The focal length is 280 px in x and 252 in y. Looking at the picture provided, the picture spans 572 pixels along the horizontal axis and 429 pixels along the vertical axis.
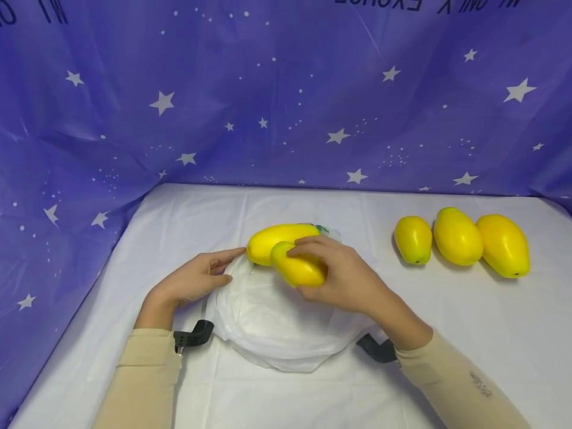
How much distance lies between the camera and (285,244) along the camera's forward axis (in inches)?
17.49

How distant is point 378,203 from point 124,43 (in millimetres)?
557

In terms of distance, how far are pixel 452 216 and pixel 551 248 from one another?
23.1 cm

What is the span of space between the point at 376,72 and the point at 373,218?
32.8cm

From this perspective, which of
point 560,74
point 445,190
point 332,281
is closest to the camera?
point 332,281

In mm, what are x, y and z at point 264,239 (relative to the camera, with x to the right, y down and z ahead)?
(-39, 50, 513)

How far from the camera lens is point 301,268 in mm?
401

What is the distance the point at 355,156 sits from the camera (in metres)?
0.585

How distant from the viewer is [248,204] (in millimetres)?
663

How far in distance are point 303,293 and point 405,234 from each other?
0.278 metres

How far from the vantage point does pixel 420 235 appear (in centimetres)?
52.5

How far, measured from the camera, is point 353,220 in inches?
24.63

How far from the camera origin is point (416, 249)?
0.517 m

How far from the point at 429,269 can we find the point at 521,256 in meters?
0.158

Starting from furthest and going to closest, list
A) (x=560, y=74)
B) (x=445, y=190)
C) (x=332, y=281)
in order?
1. (x=445, y=190)
2. (x=560, y=74)
3. (x=332, y=281)

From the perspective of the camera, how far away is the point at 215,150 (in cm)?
62.4

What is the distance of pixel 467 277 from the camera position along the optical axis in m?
0.520

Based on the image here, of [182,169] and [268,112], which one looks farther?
[182,169]

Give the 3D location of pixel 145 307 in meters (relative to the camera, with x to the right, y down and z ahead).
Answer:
(-0.191, 0.143, 0.394)

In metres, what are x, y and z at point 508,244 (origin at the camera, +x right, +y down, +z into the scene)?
(0.415, 0.062, 0.499)

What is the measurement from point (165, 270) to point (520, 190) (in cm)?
83.4

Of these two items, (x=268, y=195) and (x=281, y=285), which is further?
(x=268, y=195)
